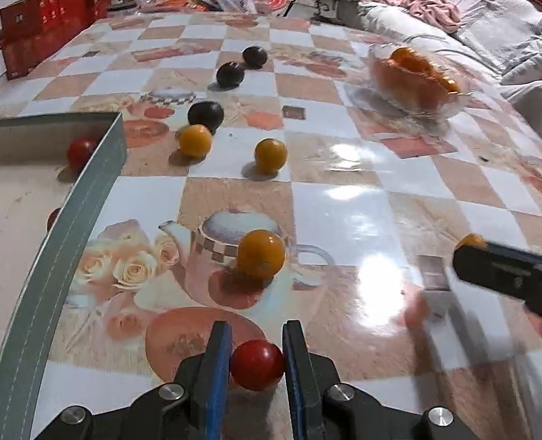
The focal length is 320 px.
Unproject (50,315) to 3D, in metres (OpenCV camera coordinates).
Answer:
(-0.096, 0.039, 0.112)

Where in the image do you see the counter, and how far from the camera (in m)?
(359,183), 0.216 m

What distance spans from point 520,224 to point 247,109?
0.845 ft

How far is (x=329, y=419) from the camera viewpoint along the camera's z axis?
6.9 cm

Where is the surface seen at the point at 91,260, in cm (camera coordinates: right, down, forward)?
(-9.3, 1.9, 14.8)

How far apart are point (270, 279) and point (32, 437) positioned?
135 mm

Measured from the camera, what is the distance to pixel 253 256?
14.5 cm

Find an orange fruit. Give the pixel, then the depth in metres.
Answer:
(261, 252), 0.144 metres

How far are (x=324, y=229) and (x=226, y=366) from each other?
107mm

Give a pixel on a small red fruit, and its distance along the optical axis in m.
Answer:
(257, 365), 0.103 m

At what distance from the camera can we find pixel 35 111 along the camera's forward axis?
24.4 centimetres

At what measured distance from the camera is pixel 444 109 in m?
0.291

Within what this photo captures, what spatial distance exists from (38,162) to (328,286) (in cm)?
21.4

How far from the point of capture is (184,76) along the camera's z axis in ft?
1.000

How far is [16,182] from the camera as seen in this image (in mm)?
173

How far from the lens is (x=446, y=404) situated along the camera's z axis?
0.119 m

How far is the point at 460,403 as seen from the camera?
0.119m

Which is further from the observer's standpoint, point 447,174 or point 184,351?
point 447,174

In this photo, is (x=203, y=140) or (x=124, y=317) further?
(x=203, y=140)

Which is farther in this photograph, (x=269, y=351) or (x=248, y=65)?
(x=248, y=65)
